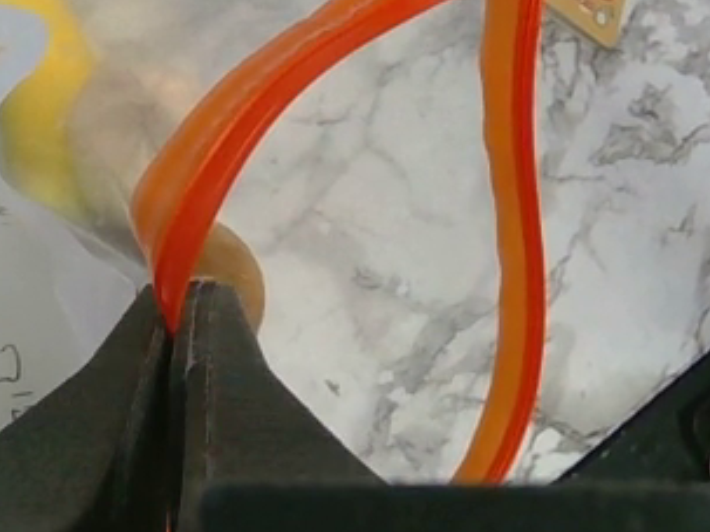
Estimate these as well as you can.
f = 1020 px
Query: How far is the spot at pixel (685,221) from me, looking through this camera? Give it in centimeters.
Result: 54.3
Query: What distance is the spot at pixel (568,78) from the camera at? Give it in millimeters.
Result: 509
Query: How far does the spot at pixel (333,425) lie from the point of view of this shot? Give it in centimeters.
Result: 41.8
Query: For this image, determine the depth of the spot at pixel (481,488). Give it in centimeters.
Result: 3.5
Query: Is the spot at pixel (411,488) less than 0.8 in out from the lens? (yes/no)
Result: no
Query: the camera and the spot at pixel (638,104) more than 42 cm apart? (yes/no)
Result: yes
